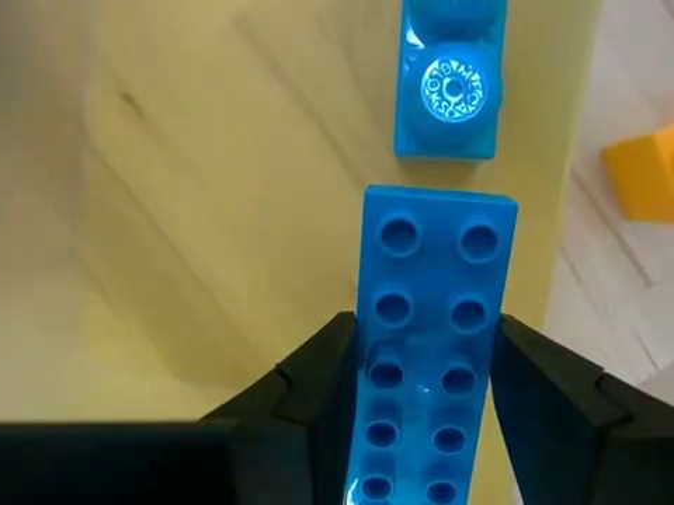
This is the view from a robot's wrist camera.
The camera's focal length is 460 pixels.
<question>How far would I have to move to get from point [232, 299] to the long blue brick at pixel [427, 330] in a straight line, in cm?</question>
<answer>Around 12.2cm, point to point.</answer>
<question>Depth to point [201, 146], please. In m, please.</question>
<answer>Estimated at 0.195m.</answer>
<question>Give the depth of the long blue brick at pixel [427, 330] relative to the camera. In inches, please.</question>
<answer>Its depth is about 3.8in.</answer>
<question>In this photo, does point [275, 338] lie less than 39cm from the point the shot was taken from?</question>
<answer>yep</answer>
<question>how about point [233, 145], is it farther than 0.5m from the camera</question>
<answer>nope</answer>
